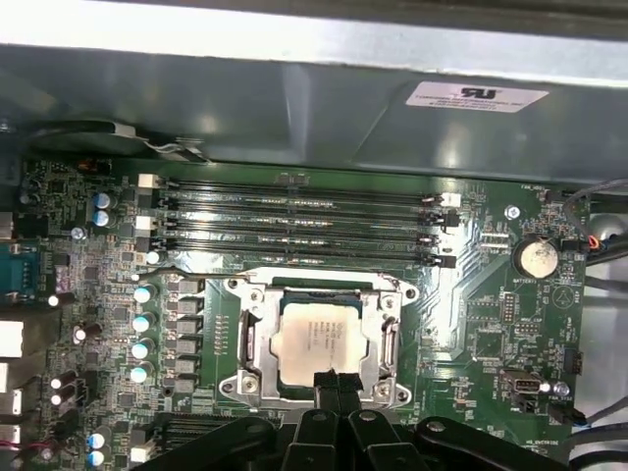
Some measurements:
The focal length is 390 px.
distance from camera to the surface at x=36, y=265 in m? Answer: 0.203
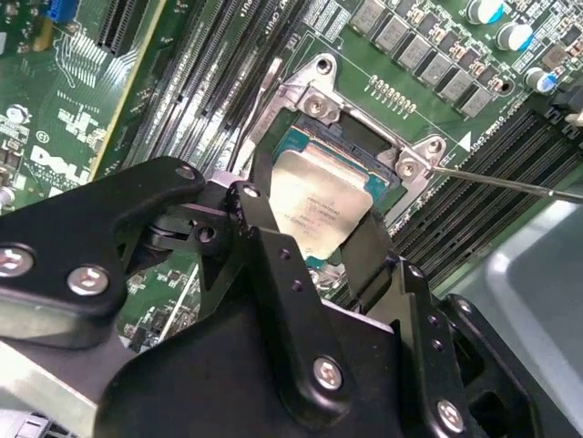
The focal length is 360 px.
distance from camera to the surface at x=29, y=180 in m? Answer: 0.163
